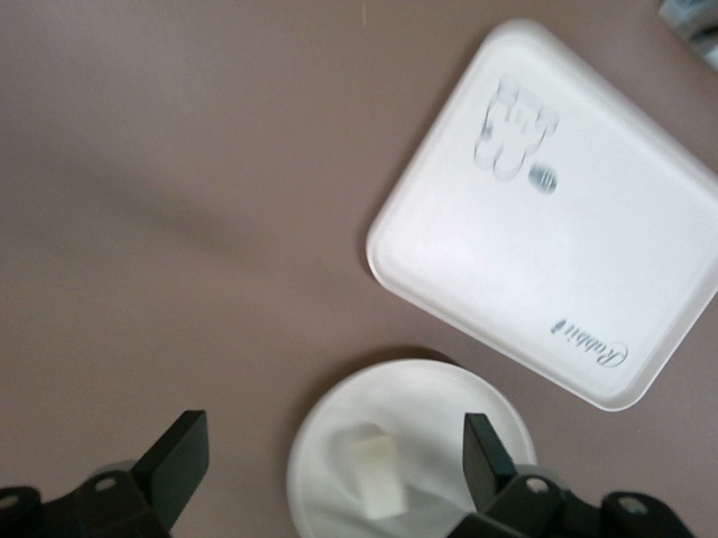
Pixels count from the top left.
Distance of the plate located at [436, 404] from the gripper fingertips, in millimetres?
234 millimetres
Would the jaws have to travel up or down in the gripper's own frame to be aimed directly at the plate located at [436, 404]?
down
